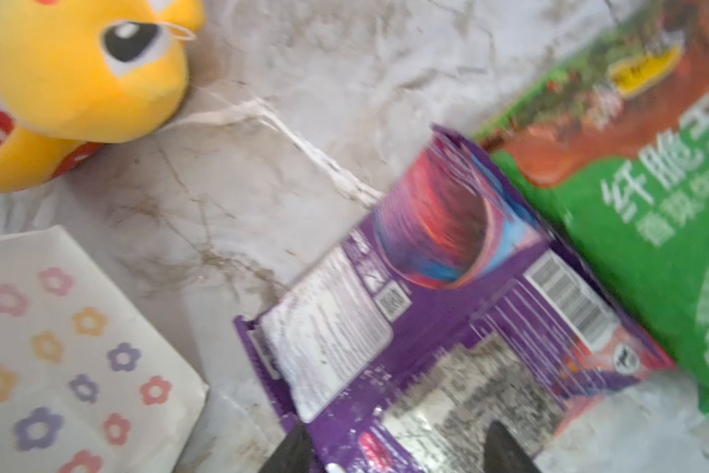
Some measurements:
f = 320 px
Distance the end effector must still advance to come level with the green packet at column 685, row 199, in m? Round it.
0.05 metres
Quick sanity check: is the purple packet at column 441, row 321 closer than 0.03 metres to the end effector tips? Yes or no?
no
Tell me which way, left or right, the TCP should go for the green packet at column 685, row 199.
right
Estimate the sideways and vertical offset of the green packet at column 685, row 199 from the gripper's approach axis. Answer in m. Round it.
right by 0.10 metres, up by 0.06 metres
